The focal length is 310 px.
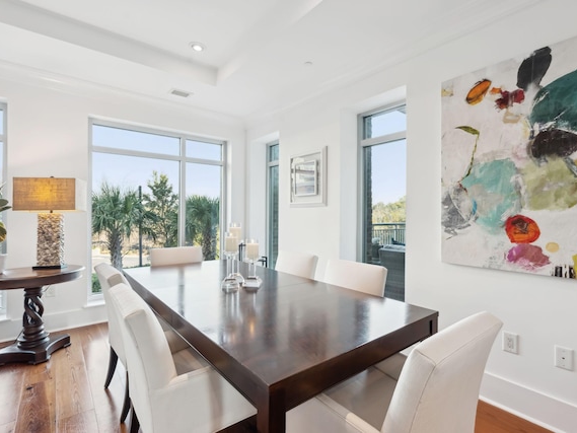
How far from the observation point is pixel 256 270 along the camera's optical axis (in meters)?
2.46

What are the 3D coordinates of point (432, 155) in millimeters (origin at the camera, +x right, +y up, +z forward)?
(1123, 473, 2360)

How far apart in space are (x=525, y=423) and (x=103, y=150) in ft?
15.3

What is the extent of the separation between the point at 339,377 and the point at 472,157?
1803 mm

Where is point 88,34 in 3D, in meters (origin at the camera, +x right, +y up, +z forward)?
(-1.68, 1.53, 2.65)

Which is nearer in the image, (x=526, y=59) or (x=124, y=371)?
(x=526, y=59)

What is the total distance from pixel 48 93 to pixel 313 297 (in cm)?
356

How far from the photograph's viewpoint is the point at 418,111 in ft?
8.07

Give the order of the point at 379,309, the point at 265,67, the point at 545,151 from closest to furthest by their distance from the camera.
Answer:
the point at 379,309
the point at 545,151
the point at 265,67

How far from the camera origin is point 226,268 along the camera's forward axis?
2.58 m

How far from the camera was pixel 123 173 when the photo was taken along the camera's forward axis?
12.9 feet

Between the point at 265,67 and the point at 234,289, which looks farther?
the point at 265,67

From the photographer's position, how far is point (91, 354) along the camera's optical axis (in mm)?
2790

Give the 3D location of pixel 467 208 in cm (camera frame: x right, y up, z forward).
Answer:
(125, 6, 211)

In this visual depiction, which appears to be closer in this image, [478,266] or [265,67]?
[478,266]

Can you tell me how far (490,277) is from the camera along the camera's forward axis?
2023mm

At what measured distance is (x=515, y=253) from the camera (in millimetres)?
1877

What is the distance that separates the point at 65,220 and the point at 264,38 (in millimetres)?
2782

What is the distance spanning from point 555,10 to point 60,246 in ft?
13.6

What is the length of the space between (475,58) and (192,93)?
9.41 feet

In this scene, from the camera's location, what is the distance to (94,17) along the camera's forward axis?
2501mm

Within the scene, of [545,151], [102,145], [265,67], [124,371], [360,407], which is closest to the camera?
[360,407]

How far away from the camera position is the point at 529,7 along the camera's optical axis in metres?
1.85
